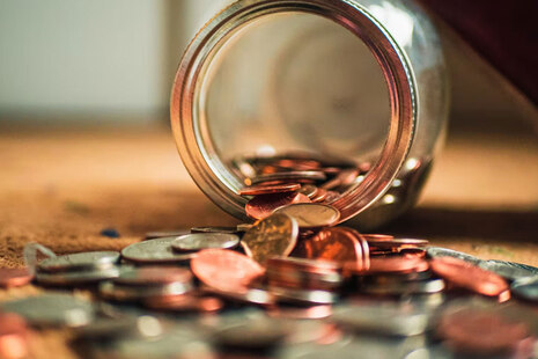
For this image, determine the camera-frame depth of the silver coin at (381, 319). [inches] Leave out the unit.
7.8
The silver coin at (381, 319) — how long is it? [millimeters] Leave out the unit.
21
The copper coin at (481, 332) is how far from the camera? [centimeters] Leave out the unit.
19.3
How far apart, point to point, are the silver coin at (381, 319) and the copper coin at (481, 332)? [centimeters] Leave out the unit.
2.1
